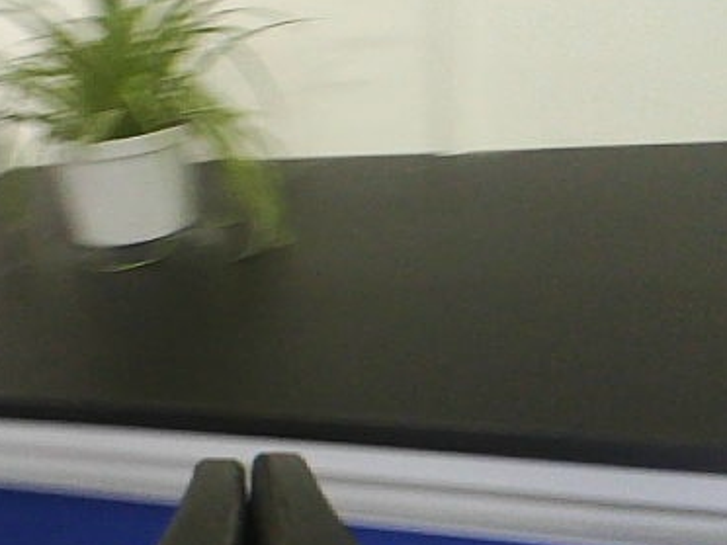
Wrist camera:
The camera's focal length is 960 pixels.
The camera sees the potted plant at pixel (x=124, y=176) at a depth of 42 in.
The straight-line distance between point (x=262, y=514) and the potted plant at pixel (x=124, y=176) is 40 in.
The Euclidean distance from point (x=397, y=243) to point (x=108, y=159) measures 13 in.
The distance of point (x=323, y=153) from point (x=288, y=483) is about 52 in.
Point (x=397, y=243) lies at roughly 39 in from the camera.
